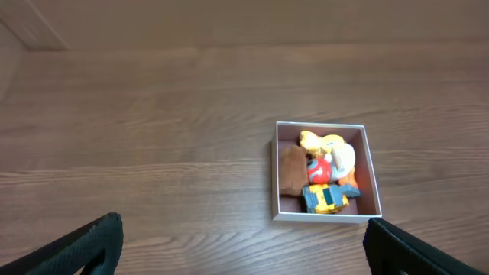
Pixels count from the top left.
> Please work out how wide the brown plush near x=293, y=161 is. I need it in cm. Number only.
5.5
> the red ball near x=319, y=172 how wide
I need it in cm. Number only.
4.9
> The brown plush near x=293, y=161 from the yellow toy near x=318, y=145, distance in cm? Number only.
8.2
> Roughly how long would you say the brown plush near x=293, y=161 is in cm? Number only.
10.1
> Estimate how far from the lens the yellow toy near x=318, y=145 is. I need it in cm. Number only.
53.9
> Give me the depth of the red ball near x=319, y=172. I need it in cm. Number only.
50.1
